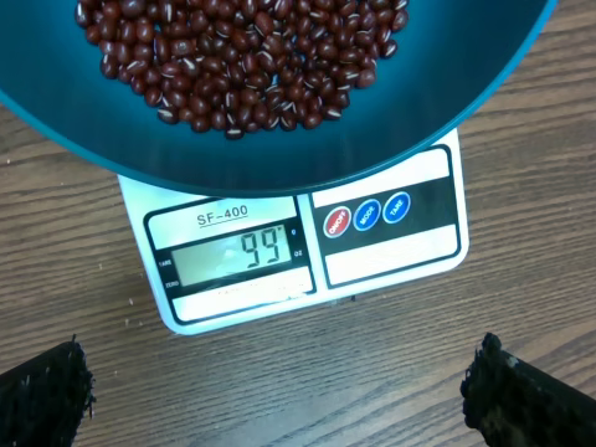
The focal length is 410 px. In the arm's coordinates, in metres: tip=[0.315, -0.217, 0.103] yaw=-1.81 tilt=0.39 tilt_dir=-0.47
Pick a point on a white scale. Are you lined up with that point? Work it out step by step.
White scale: at (251, 258)
Going straight down, the gripper lands at: (266, 281)
Gap right in the image ≈ -0.008 m
Gap up in the image ≈ 0.010 m
Image right, in the arm's axes = (cos(yaw), sin(yaw)) = (cos(-1.81), sin(-1.81)) = (-0.237, -0.972)
Image up, in the arm's axes = (-sin(yaw), cos(yaw)) = (0.972, -0.237)
Move = gap right × image right + gap up × image up = -0.008 × (-0.237, -0.972) + 0.010 × (0.972, -0.237) = (0.012, 0.005) m
Goal = tip + move = (0.315, -0.217) + (0.012, 0.005) = (0.327, -0.212) m
Length of the move = √(0.012² + 0.005²) = 0.013 m
Lined up (within 0.02 m)? 0.013 < 0.02, so yes
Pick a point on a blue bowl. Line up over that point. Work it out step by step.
Blue bowl: at (16, 41)
Going straight down, the gripper lands at: (266, 281)
Gap right in the image ≈ -0.074 m
Gap up in the image ≈ 0.082 m
Image right, in the arm's axes = (cos(yaw), sin(yaw)) = (cos(-1.81), sin(-1.81)) = (-0.237, -0.972)
Image up, in the arm's axes = (-sin(yaw), cos(yaw)) = (0.972, -0.237)
Move = gap right × image right + gap up × image up = -0.074 × (-0.237, -0.972) + 0.082 × (0.972, -0.237) = (0.097, 0.052) m
Goal = tip + move = (0.315, -0.217) + (0.097, 0.052) = (0.412, -0.165) m
Length of the move = √(0.097² + 0.052²) = 0.110 m
Lined up before moving (within 0.02 m)? 0.110 ≥ 0.02, so no
